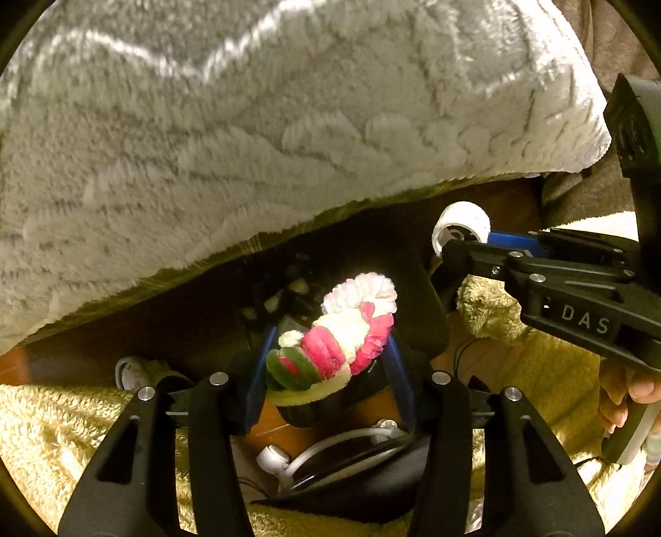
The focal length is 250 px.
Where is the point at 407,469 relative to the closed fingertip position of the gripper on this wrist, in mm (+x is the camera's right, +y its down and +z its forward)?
(82, 184, 70)

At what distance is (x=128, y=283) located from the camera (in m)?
0.091

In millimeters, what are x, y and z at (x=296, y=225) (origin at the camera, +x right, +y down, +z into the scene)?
(-18, -21, 129)

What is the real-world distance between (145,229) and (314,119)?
0.225 ft

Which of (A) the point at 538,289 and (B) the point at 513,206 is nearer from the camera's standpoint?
(A) the point at 538,289

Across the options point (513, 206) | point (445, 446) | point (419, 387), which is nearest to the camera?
point (445, 446)

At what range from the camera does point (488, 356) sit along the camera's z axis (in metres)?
0.506

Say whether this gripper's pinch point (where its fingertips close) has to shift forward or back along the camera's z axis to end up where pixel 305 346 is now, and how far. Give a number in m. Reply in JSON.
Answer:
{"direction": "back", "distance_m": 0.032}

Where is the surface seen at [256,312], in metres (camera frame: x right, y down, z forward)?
(-0.123, 0.075, 0.403)

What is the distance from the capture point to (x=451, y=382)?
0.229ft

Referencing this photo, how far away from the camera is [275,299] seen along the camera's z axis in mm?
414

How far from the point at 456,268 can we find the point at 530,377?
0.606 feet

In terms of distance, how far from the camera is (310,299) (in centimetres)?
42.4

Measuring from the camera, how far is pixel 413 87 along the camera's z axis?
6.8 centimetres

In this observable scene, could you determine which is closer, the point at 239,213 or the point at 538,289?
the point at 538,289

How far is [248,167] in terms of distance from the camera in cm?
7.5

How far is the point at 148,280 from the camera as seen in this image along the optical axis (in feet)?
0.330

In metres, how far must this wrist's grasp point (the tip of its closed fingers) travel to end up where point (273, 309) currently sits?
0.296

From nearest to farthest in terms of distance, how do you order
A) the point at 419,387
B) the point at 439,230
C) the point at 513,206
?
the point at 419,387 → the point at 439,230 → the point at 513,206

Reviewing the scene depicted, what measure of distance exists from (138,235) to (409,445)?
315 millimetres

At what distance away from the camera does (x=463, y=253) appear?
0.124 m

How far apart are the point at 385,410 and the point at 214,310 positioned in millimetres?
350

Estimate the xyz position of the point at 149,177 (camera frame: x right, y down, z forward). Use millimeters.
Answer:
(-53, -26, 57)

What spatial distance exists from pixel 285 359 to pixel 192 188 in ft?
0.226

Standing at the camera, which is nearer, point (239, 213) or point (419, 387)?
point (419, 387)

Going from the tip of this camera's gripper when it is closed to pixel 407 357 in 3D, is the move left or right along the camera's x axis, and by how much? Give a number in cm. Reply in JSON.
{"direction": "right", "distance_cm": 2.9}

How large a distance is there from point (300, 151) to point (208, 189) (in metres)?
0.034
